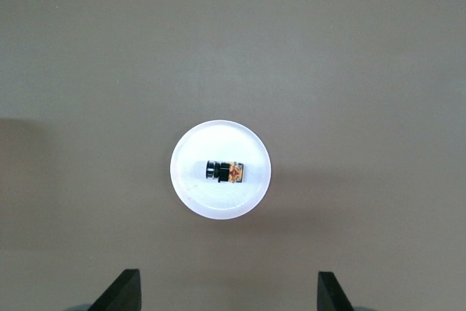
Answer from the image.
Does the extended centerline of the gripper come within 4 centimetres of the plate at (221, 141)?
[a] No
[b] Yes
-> [a]
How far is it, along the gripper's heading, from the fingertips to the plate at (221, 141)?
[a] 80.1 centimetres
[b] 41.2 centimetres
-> [b]
